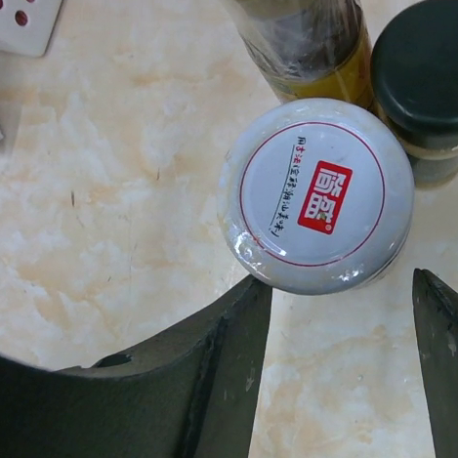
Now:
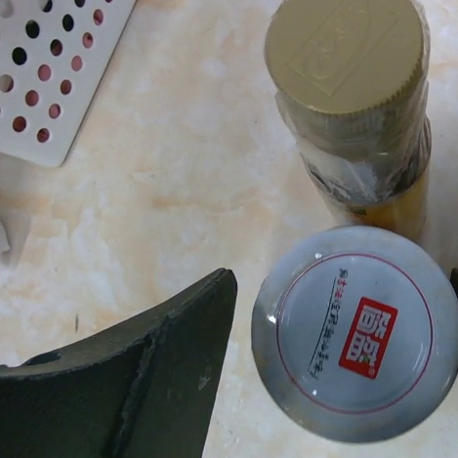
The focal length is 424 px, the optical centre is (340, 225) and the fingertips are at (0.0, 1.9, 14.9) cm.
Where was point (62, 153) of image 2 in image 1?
[42, 43]
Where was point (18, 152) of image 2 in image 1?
out of view
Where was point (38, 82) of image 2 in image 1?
out of view
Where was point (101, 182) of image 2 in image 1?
[83, 67]
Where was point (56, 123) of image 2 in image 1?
[32, 8]
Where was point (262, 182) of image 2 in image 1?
[235, 49]
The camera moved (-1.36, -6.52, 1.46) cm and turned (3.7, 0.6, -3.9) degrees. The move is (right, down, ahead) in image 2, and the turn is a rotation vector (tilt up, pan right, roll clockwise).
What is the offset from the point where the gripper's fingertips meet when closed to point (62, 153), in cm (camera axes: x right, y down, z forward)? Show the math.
Same point in image 1: (42, 43)
Lens distortion: small
Corrected for the turn = (42, 43) rotated by (-3.7, -0.6, 3.9) degrees = (55, 54)
Disparity in y = 54 - 153 = -99 px
Pixels from centre = 54 - 225 = -171 px
Depth = (focal length × move down - pixels from centre × move ahead) / disparity = (424 × (-6.52) - (-171) × 1.46) / (-99) = (-2764.48 - (-249.66)) / (-99) = -2514.82 / (-99) = 25.4 cm
Right of the camera ≈ -16.9 cm
Down from the camera ≈ -4.4 cm
From the fingertips = (right, down, depth) - fingertips = (-16.9, -4.4, 25.4) - (0.0, 1.9, 14.9) = (-16.9, -6.3, 10.5) cm
Between the fingers? no
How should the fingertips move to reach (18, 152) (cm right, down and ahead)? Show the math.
Same point in image 1: out of view, so can't triangulate
Estimated depth ≈ 22.0 cm
Right of the camera ≈ -17.0 cm
Down from the camera ≈ -3.8 cm
From the fingertips = (right, down, depth) - fingertips = (-17.0, -3.8, 22.0) - (0.0, 1.9, 14.9) = (-17.0, -5.7, 7.1) cm
Between the fingers? no
